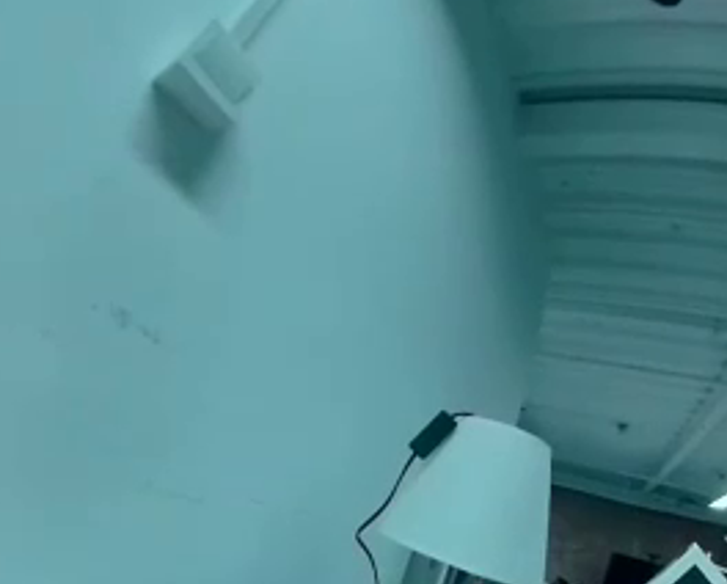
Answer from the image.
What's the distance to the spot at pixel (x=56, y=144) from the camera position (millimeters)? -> 325 mm
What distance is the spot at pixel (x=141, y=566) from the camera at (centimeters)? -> 34.3 cm
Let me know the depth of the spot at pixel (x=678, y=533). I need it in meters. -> 3.793 m
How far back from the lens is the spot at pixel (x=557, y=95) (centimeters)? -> 164.4 cm
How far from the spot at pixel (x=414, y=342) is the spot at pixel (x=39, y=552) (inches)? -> 30.8 in
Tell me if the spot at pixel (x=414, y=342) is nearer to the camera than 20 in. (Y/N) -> N
